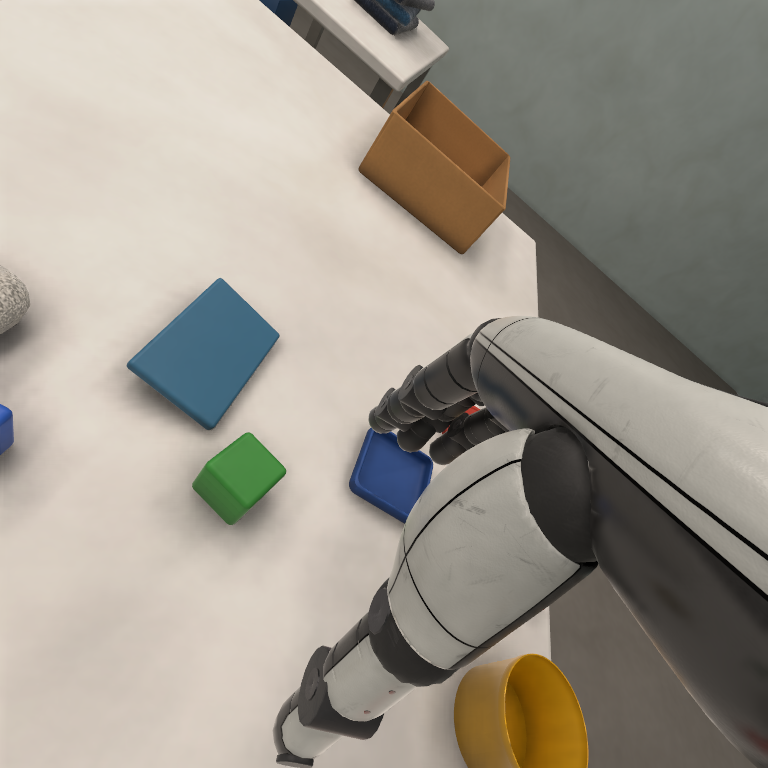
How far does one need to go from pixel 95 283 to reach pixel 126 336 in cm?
6.5

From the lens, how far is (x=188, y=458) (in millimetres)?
373

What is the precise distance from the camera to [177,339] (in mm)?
393

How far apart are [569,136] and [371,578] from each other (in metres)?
5.04

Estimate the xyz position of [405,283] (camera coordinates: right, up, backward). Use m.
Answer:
(0.037, 0.172, -0.734)

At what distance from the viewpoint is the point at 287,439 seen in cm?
43.9

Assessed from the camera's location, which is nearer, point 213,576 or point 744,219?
point 213,576

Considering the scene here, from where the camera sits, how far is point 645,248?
478.7cm

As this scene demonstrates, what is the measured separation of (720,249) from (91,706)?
19.724 feet

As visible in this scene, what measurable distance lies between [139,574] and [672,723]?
7.675 ft

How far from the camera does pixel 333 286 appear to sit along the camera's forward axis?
61.7cm

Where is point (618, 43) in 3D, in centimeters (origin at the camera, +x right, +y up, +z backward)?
(205.0, 297.7, -374.2)

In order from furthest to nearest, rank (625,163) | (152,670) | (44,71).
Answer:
(625,163) > (44,71) > (152,670)

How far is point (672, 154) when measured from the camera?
13.675 feet

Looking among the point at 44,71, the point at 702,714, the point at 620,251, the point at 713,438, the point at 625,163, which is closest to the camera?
the point at 713,438

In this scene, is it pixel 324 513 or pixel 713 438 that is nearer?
pixel 713 438

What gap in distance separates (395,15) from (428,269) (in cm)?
164.2

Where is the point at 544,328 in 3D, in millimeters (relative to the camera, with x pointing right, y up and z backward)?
(51, 18, -136)

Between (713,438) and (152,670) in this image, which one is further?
(152,670)

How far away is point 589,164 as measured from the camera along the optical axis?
4388mm

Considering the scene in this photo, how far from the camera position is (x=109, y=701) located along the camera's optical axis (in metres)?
0.27

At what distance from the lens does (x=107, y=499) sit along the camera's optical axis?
1.062ft

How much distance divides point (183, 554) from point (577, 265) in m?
5.03
